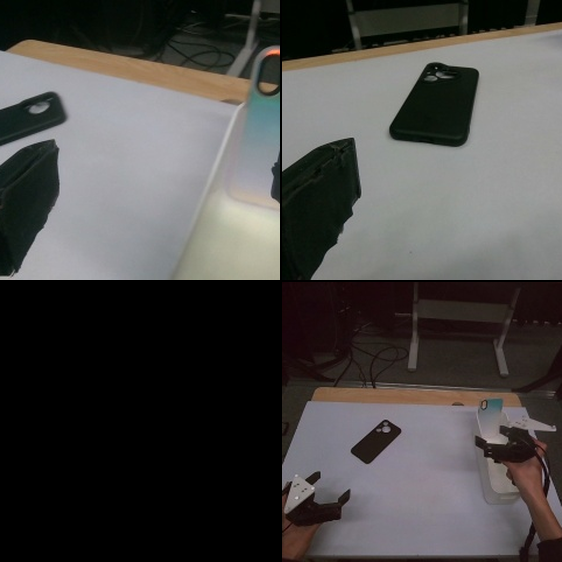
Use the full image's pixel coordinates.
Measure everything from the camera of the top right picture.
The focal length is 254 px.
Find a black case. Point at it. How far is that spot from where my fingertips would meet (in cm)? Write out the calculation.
Where the fingertips would meet: pixel (480, 157), depth: about 11.4 cm
Black case: pixel (437, 105), depth: about 28.1 cm
Ahead = object depth - fingertip depth = 28.1 - 11.4 = 16.7 cm
Right of the fingertips: about -3.4 cm
Down from the fingertips: about -4.6 cm
Straight-line distance = sqrt(ahead^2 + right^2 + down^2) = sqrt(16.7^2 + (-3.4)^2 + (-4.6)^2) = 17.7 cm
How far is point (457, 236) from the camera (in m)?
0.173
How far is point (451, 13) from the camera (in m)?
1.787
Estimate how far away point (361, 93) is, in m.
0.316
